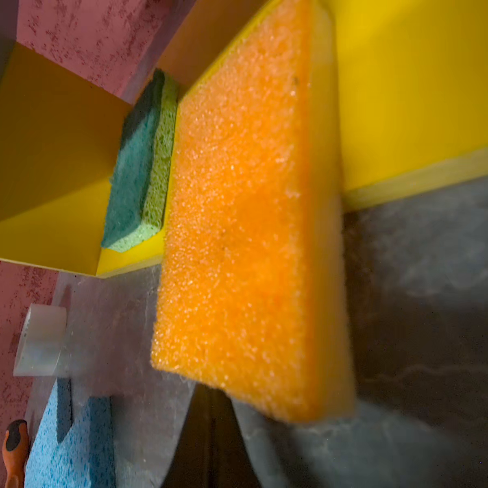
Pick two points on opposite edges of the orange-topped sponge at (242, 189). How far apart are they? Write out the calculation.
True span ≈ 12.5 cm
Edge pixels: (234, 40), (254, 406)
Span in the image = √((254 − 234)² + (406 − 40)²) = 367 px
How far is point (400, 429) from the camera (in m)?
0.065
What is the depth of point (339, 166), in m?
0.080
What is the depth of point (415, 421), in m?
0.064
